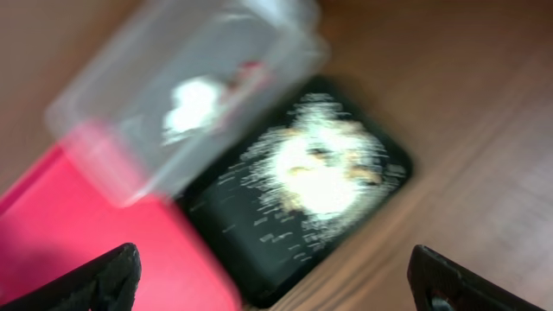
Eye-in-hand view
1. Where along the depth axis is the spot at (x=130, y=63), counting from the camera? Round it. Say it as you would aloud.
thirty-nine centimetres
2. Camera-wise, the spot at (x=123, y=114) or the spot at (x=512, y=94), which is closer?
the spot at (x=512, y=94)
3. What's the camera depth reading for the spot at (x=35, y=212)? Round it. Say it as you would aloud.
forty-five centimetres
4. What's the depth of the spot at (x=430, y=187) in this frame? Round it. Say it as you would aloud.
thirty-five centimetres
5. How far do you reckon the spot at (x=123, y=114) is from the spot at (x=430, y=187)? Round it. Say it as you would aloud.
forty-six centimetres
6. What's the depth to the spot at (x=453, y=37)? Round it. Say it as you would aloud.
thirty-eight centimetres
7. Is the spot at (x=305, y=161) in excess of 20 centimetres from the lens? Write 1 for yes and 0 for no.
1
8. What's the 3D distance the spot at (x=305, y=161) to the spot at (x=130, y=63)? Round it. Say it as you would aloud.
twenty-eight centimetres
